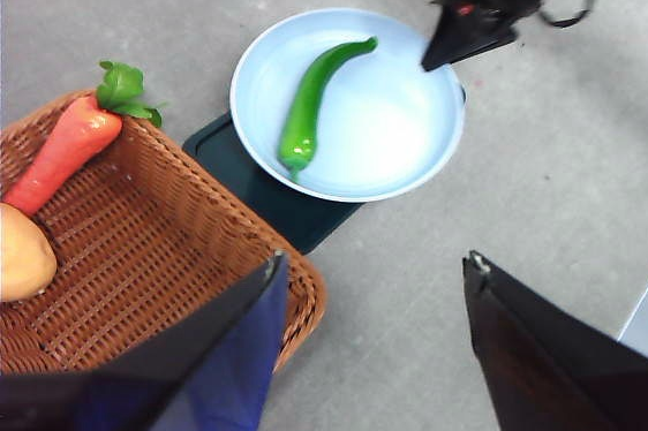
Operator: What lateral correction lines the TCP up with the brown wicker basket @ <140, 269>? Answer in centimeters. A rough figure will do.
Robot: left: 19 cm
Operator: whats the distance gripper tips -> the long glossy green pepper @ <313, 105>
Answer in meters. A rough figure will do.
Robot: 0.37 m
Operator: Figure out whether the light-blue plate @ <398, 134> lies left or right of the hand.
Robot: right
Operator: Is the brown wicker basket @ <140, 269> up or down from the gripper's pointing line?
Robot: down
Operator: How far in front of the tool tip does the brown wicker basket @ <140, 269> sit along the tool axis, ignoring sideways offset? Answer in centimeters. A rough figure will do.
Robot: 25 cm
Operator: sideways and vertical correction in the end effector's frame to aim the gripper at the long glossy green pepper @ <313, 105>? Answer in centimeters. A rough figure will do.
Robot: left: 6 cm, down: 5 cm
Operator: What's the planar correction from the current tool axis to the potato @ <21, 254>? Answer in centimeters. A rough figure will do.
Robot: left: 25 cm, down: 12 cm
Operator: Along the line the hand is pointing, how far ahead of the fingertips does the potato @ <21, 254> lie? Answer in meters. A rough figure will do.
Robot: 0.21 m
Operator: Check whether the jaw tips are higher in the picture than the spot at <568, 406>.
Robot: yes
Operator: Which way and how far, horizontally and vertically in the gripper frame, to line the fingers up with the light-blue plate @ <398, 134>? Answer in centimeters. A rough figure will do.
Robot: right: 2 cm, down: 8 cm
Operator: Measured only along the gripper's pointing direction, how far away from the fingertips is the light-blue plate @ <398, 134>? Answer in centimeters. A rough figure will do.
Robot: 39 cm
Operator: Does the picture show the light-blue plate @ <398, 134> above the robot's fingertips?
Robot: yes
